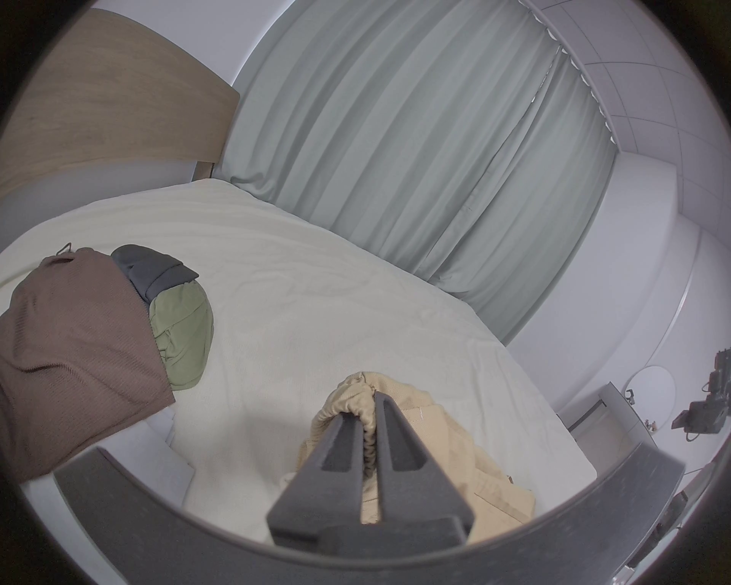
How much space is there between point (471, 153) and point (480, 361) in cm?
115.0

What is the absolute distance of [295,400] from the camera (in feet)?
0.760

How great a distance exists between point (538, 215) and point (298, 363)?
5.976 ft

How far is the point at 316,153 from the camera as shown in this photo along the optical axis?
889 mm

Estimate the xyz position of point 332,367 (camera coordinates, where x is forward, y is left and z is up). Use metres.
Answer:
(0.312, 0.054, -0.123)

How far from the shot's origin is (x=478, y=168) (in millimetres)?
1000

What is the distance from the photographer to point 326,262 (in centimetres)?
67.4

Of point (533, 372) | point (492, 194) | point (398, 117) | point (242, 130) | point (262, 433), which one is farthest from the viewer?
point (533, 372)

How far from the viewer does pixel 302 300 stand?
1.375 ft

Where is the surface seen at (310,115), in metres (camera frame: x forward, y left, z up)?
(0.771, 0.280, 0.902)

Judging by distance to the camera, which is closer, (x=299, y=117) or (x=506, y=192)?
(x=299, y=117)

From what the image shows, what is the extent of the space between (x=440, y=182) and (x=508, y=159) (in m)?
0.496

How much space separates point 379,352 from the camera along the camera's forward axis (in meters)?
0.412

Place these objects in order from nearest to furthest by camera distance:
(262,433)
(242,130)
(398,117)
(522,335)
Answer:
(262,433) → (242,130) → (398,117) → (522,335)

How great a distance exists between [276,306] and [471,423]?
1.549 ft

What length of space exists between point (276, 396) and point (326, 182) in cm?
103.6

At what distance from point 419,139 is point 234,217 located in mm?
996

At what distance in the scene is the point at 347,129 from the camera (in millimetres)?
834

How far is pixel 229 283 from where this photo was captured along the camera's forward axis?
329mm

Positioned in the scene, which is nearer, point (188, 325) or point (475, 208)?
point (188, 325)

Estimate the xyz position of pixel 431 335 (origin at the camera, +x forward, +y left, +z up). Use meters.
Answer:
(0.626, -0.219, -0.139)

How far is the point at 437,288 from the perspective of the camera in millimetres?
1358

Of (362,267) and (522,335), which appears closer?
(362,267)
